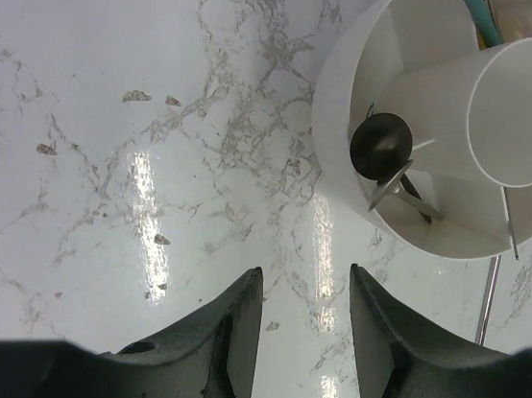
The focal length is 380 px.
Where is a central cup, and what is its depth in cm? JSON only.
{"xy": [500, 108], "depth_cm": 20.9}
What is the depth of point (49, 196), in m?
0.230
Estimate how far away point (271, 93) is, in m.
0.247
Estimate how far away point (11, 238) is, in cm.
23.0
